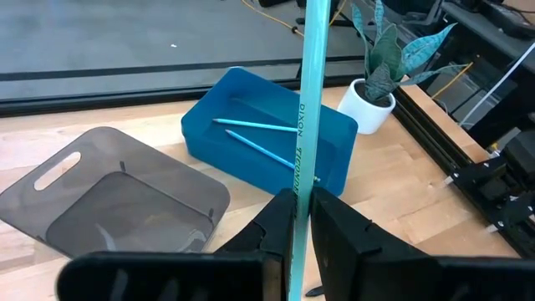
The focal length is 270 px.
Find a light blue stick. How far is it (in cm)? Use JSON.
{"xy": [316, 28], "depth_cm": 8.5}
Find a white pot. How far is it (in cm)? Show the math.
Position in the image: (369, 114)
Edges: (343, 96), (385, 119)
Size in pixels = √((385 − 343)² + (119 − 96)²) = 48 px
Physical size ≈ 9.7 cm
Distance = focal length × physical size ÷ size in pixels = 270 × 9.7 ÷ 48 = 54.6 cm
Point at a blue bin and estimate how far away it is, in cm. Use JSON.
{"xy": [246, 99], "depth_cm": 54.1}
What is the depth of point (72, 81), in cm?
169.1
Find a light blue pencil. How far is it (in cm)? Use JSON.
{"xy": [240, 138], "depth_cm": 47.4}
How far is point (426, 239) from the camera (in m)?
0.45
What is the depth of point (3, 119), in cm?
39.9
